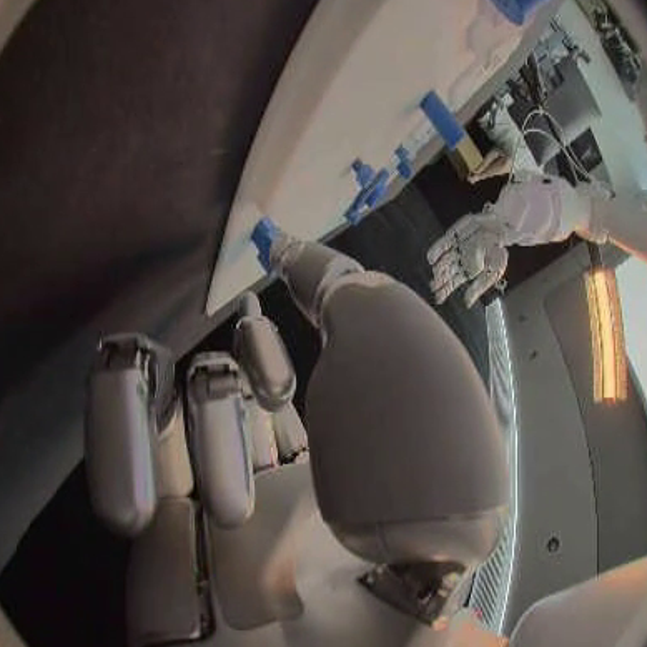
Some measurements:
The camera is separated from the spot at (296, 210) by fifteen centimetres.
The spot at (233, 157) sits eight centimetres from the camera.
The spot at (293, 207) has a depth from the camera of fourteen centimetres.
